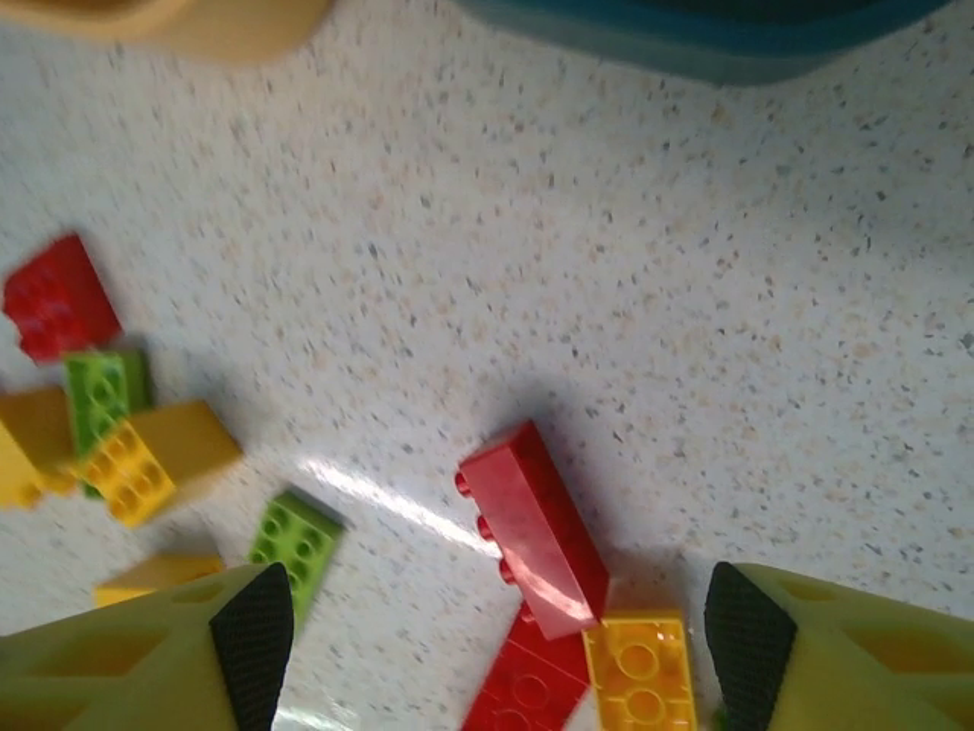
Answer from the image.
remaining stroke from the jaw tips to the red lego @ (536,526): 0.074m
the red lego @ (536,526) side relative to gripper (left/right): Right
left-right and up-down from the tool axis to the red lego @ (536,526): Right by 0.013m and down by 0.050m
